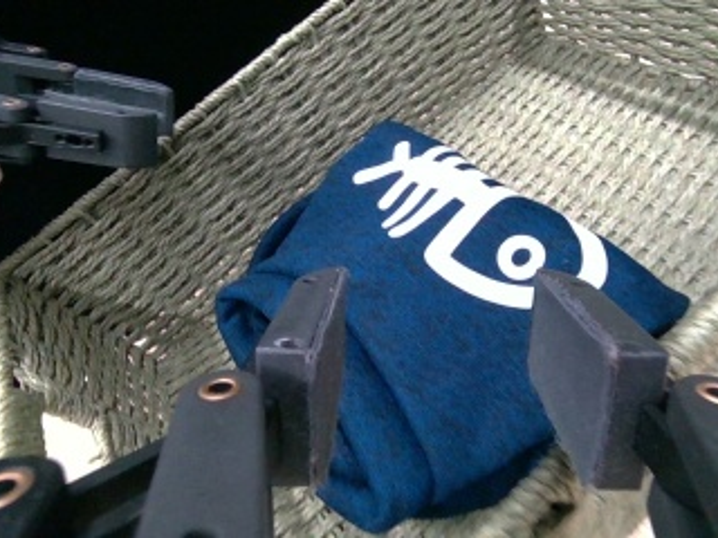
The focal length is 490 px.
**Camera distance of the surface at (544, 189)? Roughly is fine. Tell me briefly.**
Looks like 29 centimetres.

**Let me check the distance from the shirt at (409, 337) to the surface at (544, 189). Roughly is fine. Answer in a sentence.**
The distance is about 14 centimetres.

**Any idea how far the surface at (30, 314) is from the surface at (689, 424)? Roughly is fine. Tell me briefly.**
Close to 29 centimetres.

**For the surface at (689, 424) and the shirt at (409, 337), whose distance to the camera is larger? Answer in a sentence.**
The shirt at (409, 337) is the farther one.

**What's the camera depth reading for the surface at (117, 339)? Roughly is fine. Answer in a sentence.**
I'd estimate 31 centimetres.

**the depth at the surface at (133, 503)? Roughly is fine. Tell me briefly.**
Depth: 7 centimetres.

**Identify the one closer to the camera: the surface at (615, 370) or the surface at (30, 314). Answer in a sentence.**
It's the surface at (615, 370).

